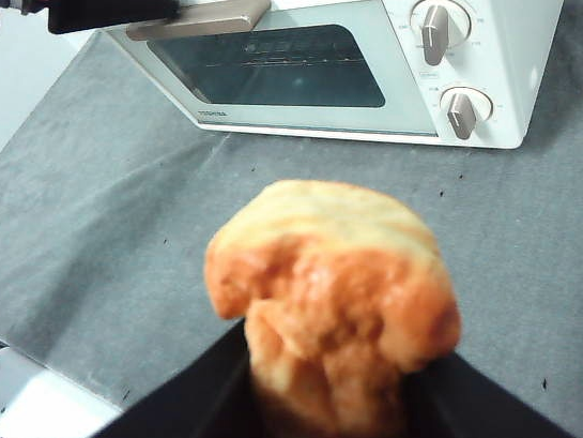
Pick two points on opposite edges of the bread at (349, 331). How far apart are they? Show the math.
Physical size: about 5.4 cm
Edges: (282, 181), (396, 435)
Apparent size = sqrt((396 - 282)^2 + (435 - 181)^2) = 278 px
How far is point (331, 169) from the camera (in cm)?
47.5
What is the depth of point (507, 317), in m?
0.332
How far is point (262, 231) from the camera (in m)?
0.085
